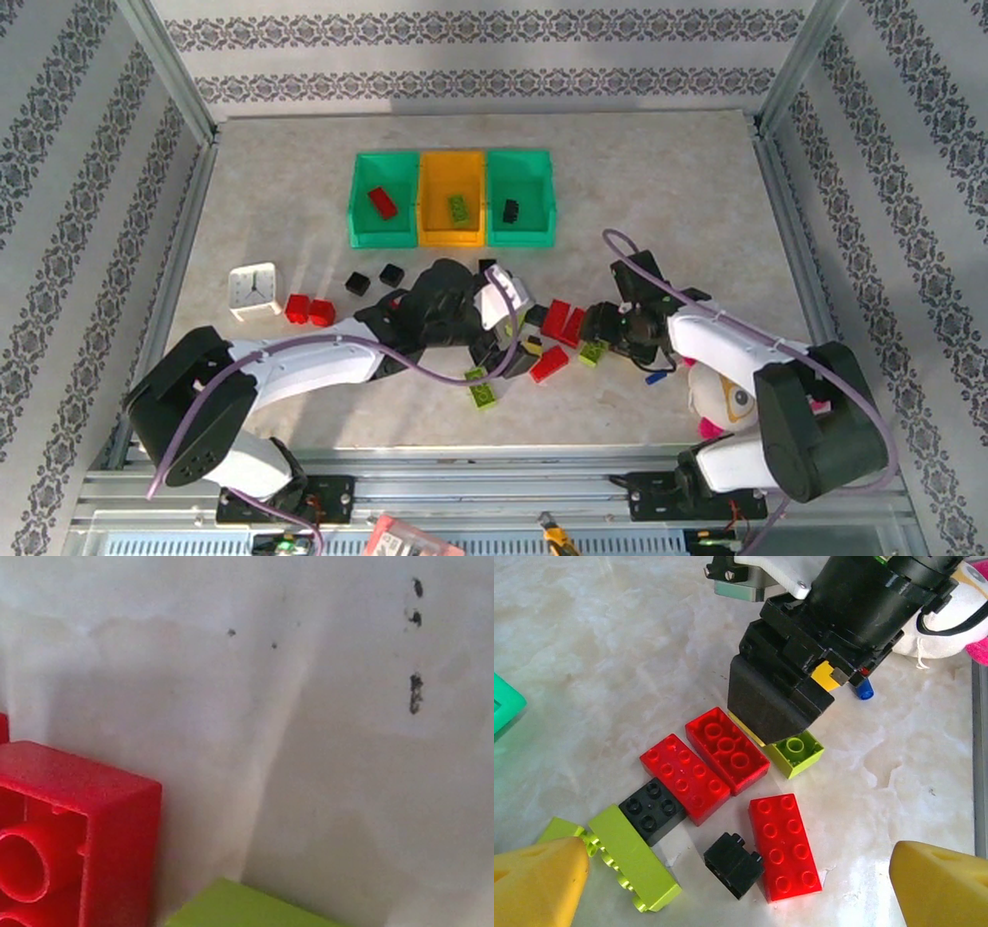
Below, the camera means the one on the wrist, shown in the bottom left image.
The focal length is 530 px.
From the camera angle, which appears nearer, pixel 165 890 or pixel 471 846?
pixel 471 846

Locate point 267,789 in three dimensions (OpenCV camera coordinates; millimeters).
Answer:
(4, 9, 95)

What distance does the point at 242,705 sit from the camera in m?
0.10

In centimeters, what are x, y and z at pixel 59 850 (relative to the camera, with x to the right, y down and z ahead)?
(-3.1, 1.8, 8.9)

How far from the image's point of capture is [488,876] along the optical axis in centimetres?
8.1

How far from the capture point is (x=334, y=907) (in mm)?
93

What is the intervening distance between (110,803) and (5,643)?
48mm

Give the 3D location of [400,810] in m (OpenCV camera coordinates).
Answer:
(0.026, 0.012, 0.086)

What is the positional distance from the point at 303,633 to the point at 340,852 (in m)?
0.04

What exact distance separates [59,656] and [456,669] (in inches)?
2.95

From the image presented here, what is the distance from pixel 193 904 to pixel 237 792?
2.2cm

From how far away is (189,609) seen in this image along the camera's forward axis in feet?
0.32

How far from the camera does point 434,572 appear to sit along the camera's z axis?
0.08 metres

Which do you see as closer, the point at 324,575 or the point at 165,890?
the point at 324,575

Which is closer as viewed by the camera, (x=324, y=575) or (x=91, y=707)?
(x=324, y=575)

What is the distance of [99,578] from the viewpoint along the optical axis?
0.10 metres

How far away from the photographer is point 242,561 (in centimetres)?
9.1

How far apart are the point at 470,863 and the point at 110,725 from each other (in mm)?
72

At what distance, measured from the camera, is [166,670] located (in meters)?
0.10

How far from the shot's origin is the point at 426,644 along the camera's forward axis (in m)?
0.08
